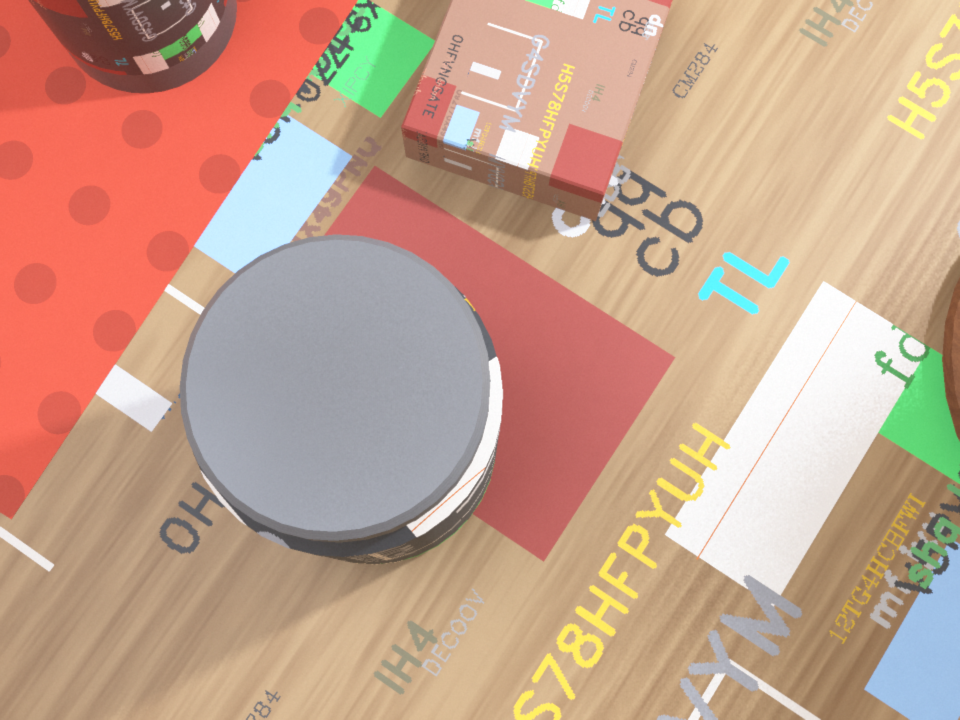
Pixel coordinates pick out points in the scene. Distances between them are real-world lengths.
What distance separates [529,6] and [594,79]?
0.04 m

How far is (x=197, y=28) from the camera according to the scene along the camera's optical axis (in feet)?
1.27

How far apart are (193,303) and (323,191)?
0.06 metres

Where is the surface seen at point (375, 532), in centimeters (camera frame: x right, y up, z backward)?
(-2.5, -4.1, -26.4)

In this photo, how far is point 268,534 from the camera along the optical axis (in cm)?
28.1

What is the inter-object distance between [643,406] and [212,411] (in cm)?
16.9

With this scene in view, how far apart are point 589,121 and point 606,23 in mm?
36

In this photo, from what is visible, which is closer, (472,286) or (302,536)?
(302,536)

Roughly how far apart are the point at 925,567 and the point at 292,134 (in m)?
0.27

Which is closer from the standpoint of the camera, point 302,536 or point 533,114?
point 302,536

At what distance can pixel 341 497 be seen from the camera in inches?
10.40

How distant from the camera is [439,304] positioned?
0.27 metres

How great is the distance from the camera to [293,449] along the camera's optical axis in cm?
26.6

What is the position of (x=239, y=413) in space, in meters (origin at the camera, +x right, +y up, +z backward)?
(-0.057, -0.013, -0.268)

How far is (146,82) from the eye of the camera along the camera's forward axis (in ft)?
1.32

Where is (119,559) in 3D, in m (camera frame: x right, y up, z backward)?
(-0.121, -0.067, -0.377)

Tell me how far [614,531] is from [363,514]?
0.453ft

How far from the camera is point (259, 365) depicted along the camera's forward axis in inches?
10.65

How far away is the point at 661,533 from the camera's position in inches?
14.91

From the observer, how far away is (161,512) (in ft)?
1.25
